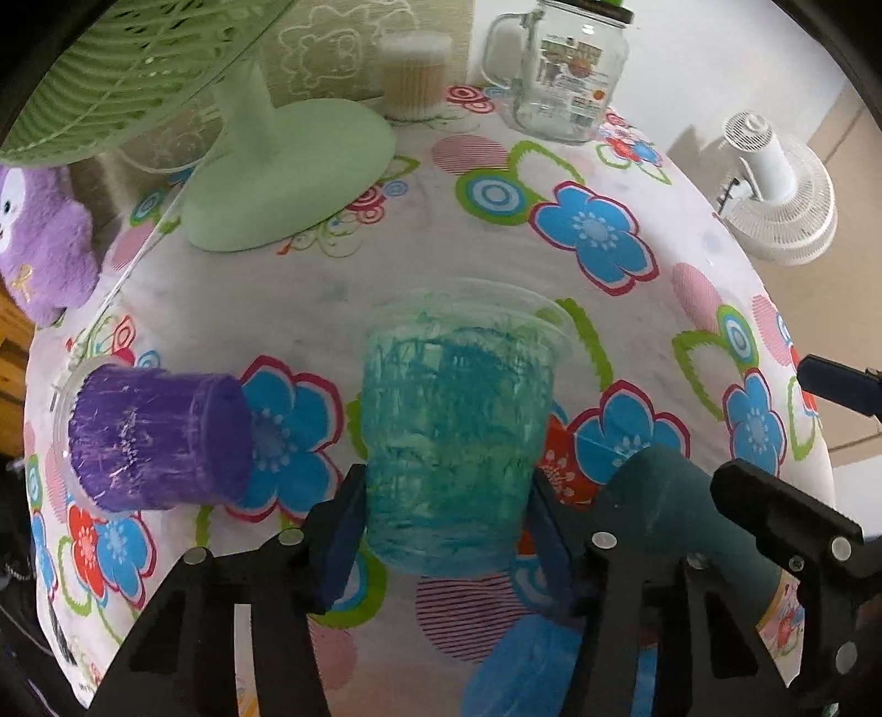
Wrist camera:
To push the teal cup at x=458, y=436 closer to the green fan, which way in the camera image should the gripper shove it, right or left? Left
Is a rightward move in the image the correct choice for getting from the teal cup at x=458, y=436 to the green fan? No
Measuring x from the photo's centre, increasing to the left, is the purple cup at x=157, y=439's horizontal error negative or positive? Positive
